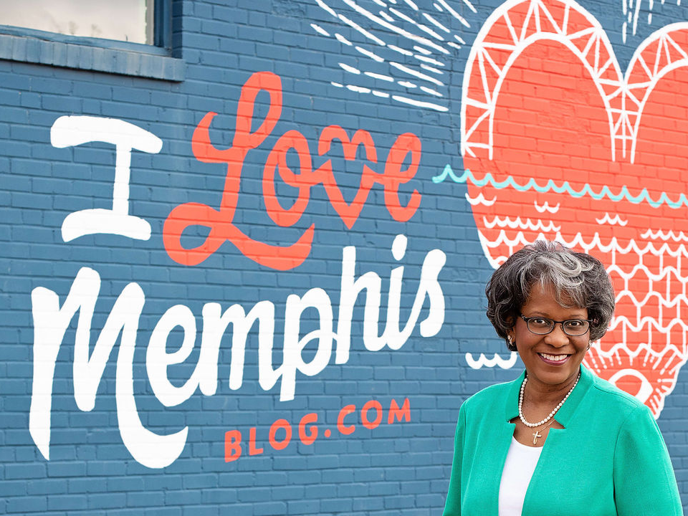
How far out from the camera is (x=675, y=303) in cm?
795

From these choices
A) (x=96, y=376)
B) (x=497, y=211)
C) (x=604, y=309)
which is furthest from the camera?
(x=497, y=211)

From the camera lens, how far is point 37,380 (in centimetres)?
555

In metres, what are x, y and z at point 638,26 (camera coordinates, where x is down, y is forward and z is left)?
(-1.69, 7.91, -2.15)

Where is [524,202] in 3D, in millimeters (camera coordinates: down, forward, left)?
(-371, 7258, -1209)

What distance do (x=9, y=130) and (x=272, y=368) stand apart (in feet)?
6.38

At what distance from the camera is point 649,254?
25.7 feet

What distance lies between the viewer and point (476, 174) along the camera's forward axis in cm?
707

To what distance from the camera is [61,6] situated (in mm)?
5903

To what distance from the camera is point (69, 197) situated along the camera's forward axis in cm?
568

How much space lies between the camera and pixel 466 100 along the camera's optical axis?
23.1 ft

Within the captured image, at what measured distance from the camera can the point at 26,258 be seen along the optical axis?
5561mm

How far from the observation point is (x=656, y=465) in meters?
2.71

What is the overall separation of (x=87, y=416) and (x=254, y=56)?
87.7 inches

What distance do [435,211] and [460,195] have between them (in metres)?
0.23

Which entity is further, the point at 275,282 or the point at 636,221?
the point at 636,221

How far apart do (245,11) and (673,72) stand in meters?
3.47

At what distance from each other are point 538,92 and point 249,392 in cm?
289

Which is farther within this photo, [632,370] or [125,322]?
[632,370]

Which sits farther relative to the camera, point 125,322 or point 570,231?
point 570,231

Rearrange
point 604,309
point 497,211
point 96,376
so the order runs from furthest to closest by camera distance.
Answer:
point 497,211 → point 96,376 → point 604,309

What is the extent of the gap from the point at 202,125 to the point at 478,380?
8.00ft

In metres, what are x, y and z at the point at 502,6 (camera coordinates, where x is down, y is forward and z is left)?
(-1.68, 7.26, -1.06)
